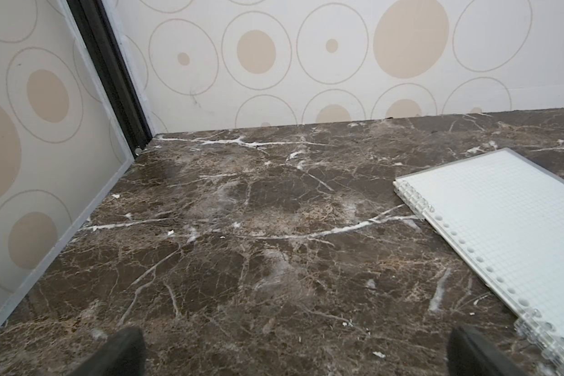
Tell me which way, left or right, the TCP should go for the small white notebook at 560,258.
right
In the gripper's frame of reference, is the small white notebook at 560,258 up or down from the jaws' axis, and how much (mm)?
down: 80
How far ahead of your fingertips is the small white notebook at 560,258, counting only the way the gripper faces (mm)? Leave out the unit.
123
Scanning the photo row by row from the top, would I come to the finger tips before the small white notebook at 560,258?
no
